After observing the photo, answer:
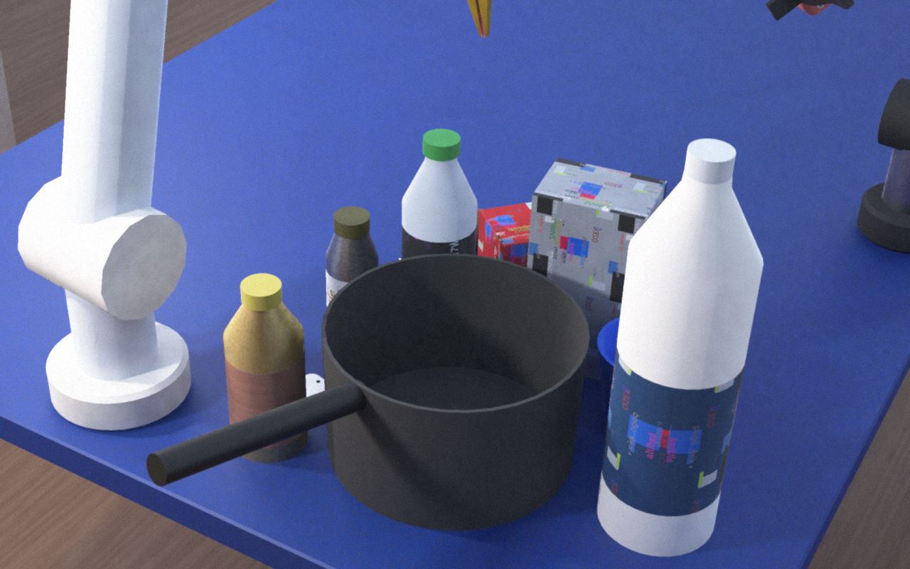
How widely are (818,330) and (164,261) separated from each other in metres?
0.581

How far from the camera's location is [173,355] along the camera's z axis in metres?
1.132

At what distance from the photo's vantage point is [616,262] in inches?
43.63

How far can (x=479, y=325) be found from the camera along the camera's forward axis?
115.4 cm

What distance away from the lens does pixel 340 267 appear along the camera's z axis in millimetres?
1148

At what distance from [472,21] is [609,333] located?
0.770 meters

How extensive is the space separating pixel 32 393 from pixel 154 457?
31.4 centimetres

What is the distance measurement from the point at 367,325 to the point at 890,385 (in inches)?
17.67

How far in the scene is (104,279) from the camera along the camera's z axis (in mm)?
1016

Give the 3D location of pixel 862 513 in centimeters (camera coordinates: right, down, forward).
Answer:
(57.6, 32.4, 196.9)

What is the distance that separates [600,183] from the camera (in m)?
1.120

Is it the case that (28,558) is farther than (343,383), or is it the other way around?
(28,558)

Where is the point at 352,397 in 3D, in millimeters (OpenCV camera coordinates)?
(-72, 79, 972)

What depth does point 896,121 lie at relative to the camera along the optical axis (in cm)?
130.5

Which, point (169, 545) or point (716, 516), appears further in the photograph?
point (169, 545)

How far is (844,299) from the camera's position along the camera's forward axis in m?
1.289

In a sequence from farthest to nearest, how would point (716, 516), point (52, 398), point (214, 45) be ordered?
1. point (214, 45)
2. point (52, 398)
3. point (716, 516)
